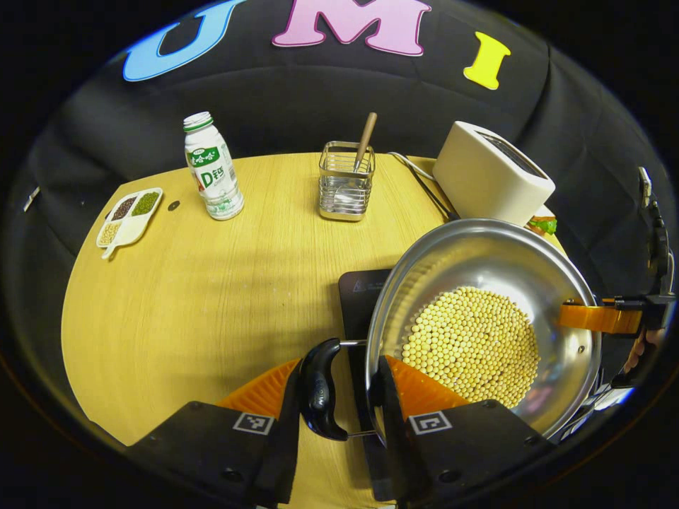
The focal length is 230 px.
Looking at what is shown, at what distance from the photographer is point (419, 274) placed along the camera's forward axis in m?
0.192

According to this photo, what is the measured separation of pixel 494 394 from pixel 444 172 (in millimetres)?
428

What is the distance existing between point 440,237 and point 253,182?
1.238 feet

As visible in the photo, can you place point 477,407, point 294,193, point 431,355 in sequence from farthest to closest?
1. point 294,193
2. point 431,355
3. point 477,407

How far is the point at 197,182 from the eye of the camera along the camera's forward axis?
10.63 inches

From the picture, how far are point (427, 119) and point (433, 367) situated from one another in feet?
2.084

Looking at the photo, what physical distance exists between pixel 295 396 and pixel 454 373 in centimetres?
16.3

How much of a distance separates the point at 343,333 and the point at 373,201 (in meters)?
0.260

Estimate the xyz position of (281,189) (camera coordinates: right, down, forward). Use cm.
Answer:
(-10.8, -13.8, 39.8)

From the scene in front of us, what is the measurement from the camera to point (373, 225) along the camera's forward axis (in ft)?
1.148

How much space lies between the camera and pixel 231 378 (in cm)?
19.9

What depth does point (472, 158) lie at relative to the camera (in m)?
0.294

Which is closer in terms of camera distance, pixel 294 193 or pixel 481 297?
pixel 481 297

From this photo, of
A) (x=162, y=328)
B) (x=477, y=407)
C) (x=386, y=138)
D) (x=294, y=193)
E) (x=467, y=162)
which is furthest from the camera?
(x=386, y=138)

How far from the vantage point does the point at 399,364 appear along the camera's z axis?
12.1 centimetres

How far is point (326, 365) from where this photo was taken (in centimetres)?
12.2

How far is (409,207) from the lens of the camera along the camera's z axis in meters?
0.382

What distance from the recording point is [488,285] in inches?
9.10

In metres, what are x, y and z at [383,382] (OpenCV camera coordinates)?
(0.024, 0.079, 0.104)

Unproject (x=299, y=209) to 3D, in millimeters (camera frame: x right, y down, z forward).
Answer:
(-67, -85, 366)

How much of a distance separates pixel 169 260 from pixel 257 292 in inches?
6.89
